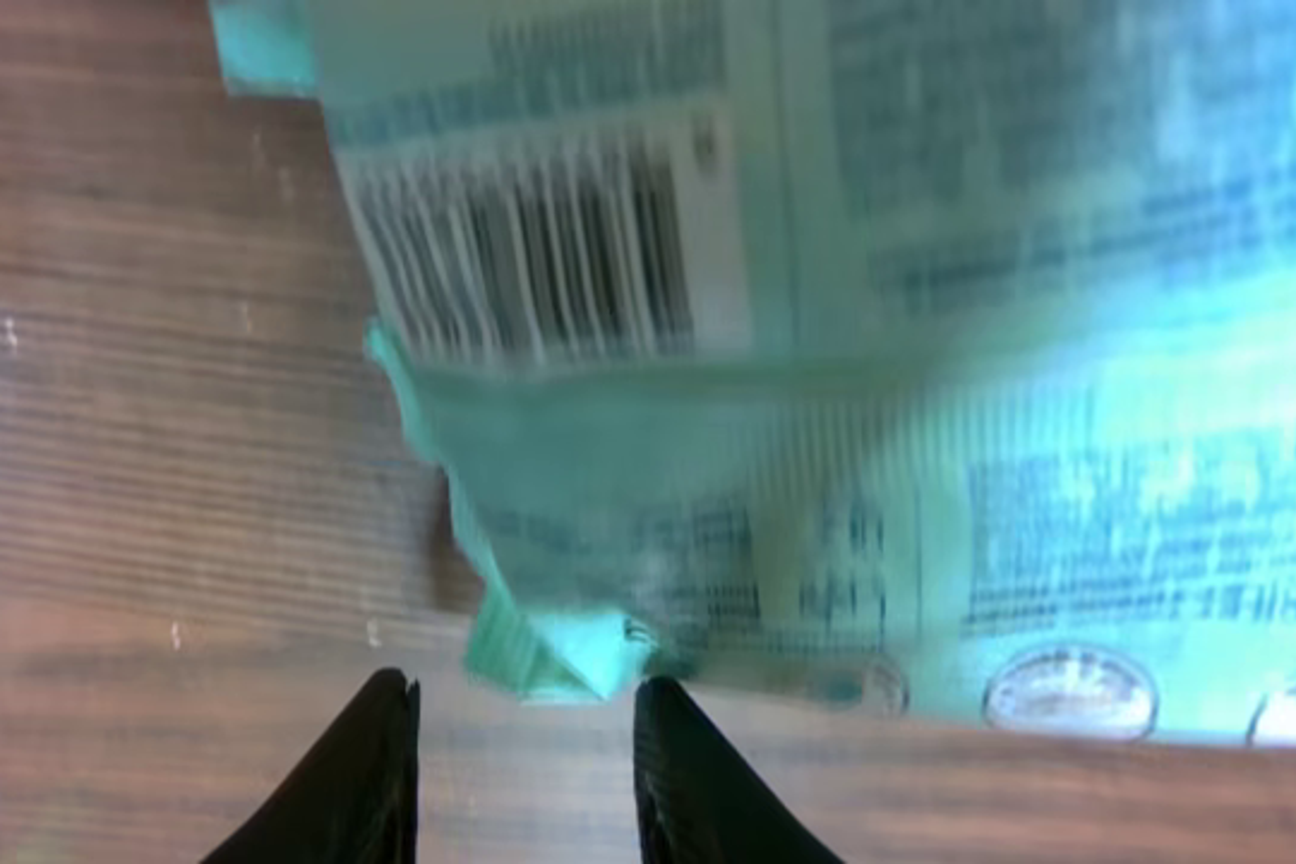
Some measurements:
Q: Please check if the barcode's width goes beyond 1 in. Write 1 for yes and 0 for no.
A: 0
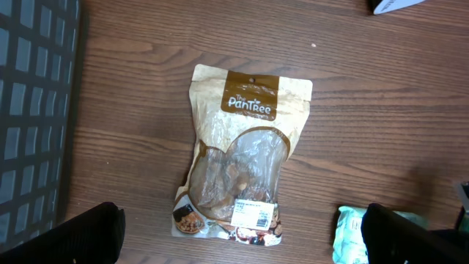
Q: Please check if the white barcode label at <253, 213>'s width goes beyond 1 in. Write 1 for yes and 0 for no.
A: 1
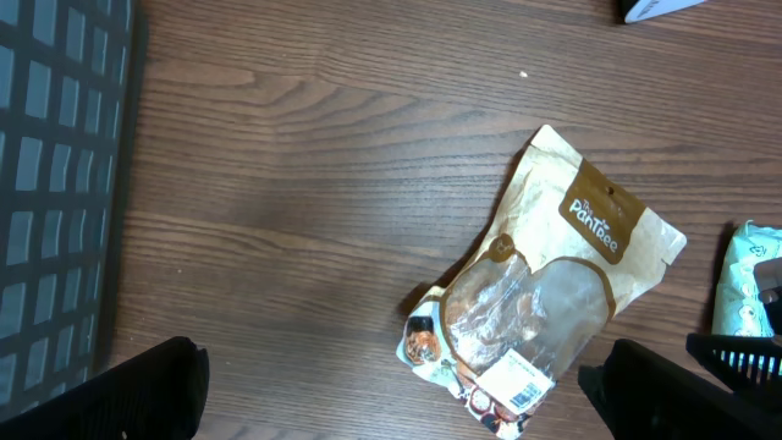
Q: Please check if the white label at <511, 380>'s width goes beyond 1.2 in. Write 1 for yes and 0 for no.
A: 1
